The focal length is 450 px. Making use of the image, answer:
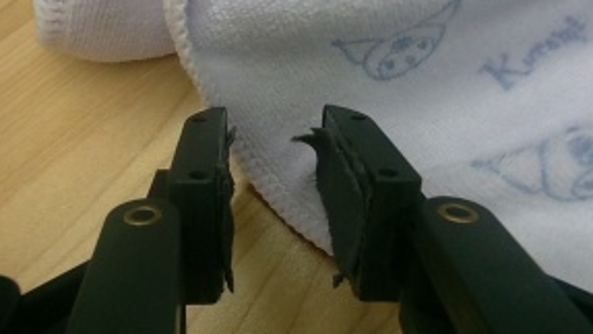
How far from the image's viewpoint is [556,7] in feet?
0.36

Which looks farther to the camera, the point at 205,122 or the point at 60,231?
the point at 60,231

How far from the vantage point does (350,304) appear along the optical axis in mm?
106

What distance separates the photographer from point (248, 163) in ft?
0.33

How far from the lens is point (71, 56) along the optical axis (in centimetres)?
13.4

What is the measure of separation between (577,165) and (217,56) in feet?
0.27

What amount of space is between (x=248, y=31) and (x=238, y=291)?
6.2cm

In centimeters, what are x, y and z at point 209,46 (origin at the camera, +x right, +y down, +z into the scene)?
(-2.1, -2.9, 10.4)

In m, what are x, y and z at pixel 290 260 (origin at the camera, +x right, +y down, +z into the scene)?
(-0.002, 0.023, 0.110)

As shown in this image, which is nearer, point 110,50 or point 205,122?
point 205,122

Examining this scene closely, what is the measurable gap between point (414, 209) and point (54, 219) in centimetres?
9.4

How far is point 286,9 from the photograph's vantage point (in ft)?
0.34

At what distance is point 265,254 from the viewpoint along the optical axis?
110 millimetres

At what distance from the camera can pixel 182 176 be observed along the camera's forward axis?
0.08 meters

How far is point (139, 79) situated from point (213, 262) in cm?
7.5

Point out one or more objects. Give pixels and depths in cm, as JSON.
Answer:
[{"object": "stitched hem", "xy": [261, 176], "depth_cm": 10.1}]

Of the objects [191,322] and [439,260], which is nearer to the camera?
[439,260]

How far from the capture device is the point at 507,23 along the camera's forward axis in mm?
110
